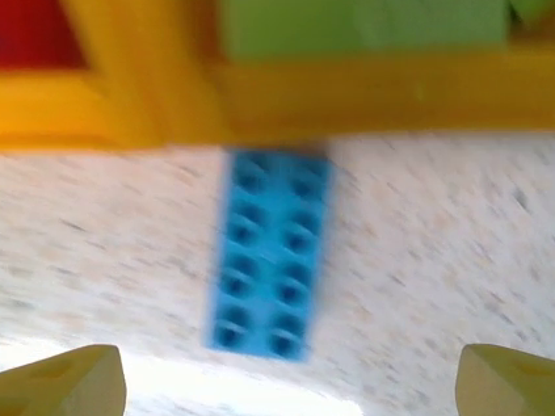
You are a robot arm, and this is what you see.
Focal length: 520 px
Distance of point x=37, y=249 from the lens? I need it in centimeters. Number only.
18.0
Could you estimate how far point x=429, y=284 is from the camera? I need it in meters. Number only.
0.175
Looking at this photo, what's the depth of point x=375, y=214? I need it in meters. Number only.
0.172
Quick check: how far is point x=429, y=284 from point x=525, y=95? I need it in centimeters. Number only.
7.4
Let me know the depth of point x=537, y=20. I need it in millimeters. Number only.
132
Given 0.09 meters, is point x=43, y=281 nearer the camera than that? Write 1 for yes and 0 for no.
0
